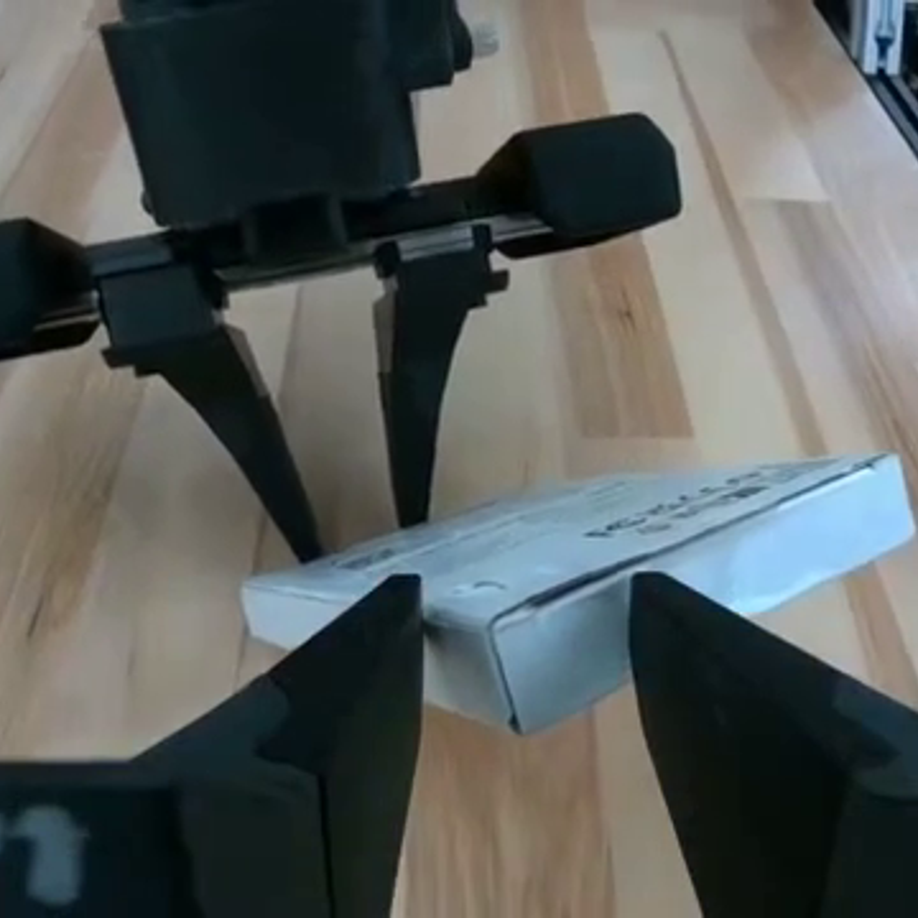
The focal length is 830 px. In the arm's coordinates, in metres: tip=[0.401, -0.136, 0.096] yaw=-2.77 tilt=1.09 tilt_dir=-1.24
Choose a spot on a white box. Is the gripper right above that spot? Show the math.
White box: at (756, 531)
Where the gripper would land: (535, 611)
Error right in the picture ≈ 0.033 m
Error up in the picture ≈ 0.015 m
Picture right, in the arm's axes = (cos(yaw), sin(yaw)) = (cos(-2.77), sin(-2.77)) = (-0.932, -0.363)
Picture up, in the arm's axes = (-sin(yaw), cos(yaw)) = (0.363, -0.932)
Move = error right · picture right + error up · picture up = 0.033 · (-0.932, -0.363) + 0.015 · (0.363, -0.932) = (-0.025, -0.026) m
Target = tip + move = (0.401, -0.136) + (-0.025, -0.026) = (0.376, -0.162) m
Length of the move = √((-0.025)² + (-0.026)²) = 0.036 m
Lined up (within 0.02 m)? 0.036 ≥ 0.02, so no
